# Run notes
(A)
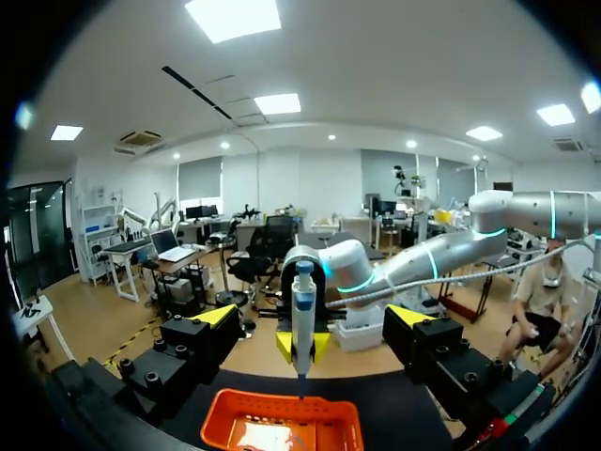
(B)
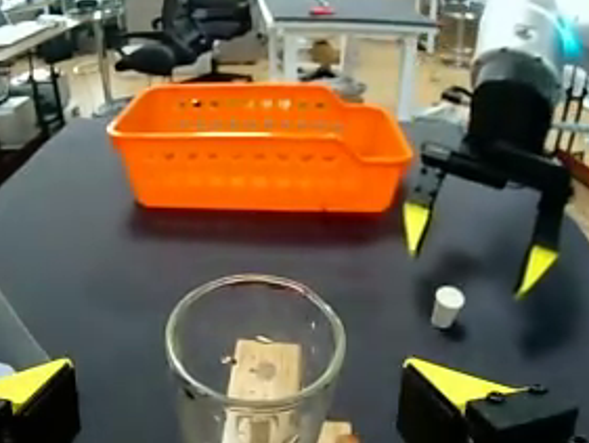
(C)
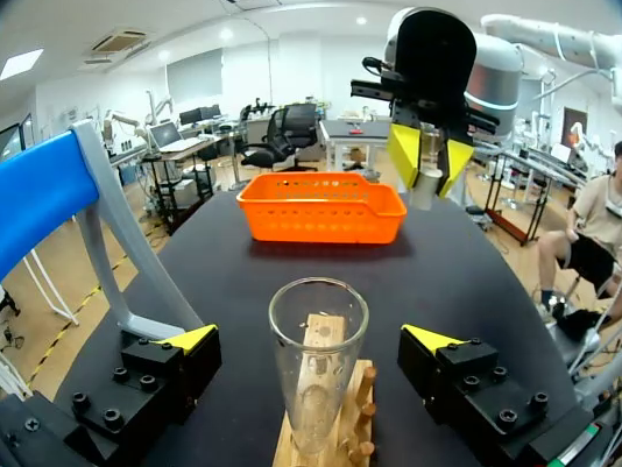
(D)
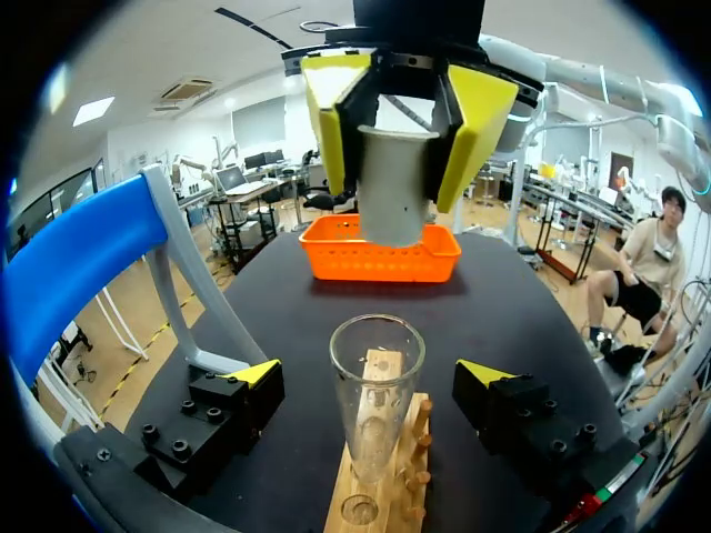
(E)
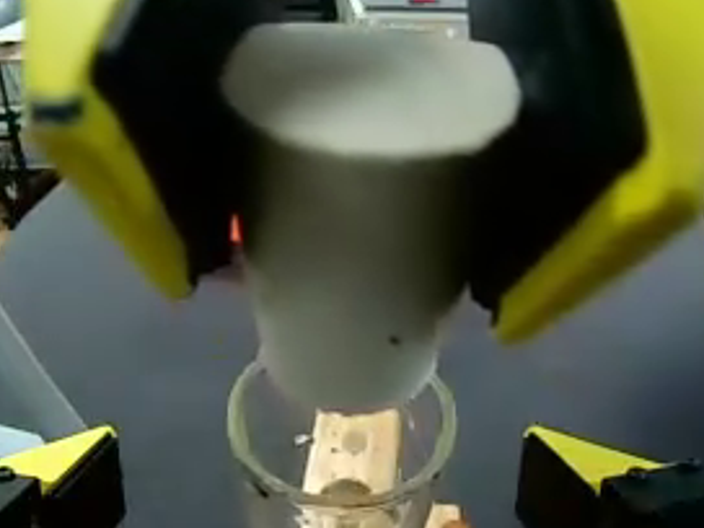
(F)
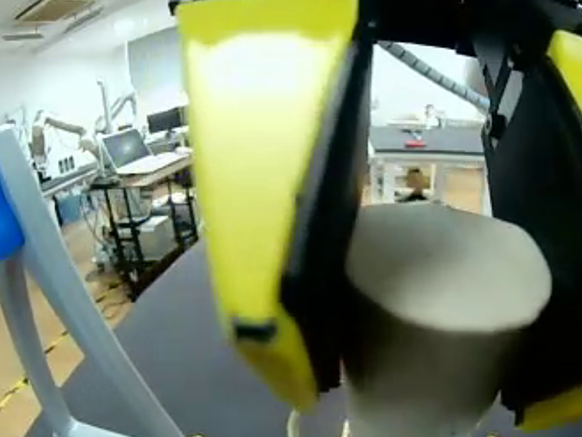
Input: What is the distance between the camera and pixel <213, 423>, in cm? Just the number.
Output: 29
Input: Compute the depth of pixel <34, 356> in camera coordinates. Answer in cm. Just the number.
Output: 23
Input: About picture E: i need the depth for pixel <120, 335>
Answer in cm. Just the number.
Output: 35
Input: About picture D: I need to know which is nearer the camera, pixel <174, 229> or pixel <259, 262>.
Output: pixel <174, 229>
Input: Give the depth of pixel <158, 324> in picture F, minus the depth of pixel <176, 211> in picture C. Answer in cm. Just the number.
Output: -158
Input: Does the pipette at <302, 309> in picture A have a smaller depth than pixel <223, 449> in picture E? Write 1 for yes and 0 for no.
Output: 1
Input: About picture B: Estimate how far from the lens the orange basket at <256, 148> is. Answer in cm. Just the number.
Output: 39
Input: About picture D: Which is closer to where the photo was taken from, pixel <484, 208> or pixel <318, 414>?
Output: pixel <318, 414>
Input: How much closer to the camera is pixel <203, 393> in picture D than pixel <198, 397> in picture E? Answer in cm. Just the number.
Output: 25
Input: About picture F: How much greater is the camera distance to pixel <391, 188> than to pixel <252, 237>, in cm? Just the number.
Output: 169
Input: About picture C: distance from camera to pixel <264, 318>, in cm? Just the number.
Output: 30
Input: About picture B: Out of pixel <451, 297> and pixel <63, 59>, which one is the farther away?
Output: pixel <63, 59>
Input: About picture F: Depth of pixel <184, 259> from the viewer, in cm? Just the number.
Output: 64
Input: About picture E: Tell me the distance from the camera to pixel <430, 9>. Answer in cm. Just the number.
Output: 154
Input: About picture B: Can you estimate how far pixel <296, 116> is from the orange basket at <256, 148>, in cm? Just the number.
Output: 15
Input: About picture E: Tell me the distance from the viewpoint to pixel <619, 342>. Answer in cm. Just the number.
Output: 35
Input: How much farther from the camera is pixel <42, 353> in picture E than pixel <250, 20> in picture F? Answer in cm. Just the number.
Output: 25
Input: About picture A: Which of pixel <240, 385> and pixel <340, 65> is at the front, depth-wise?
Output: pixel <240, 385>
